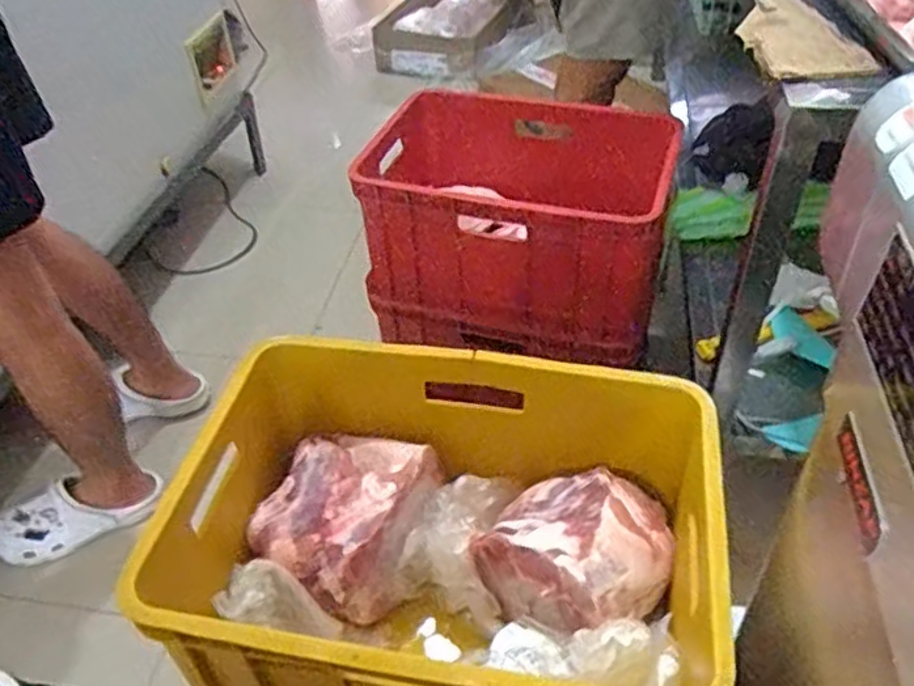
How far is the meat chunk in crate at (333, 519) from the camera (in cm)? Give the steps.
Endpoints: (393, 439), (332, 616)
True size ≈ 21.4 cm
Size in pixels = √((393 - 332)² + (616 - 439)²) = 187 px
Focal length ≈ 760 px
Depth = focal length · true size / size in pixels = 760 · 21.4 / 187 = 87.0 cm
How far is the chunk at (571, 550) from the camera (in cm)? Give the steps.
Endpoints: (470, 550), (674, 550)
True size ≈ 21.4 cm
Size in pixels = 674 - 470 = 204 px
Depth = focal length · true size / size in pixels = 760 · 21.4 / 204 = 79.7 cm
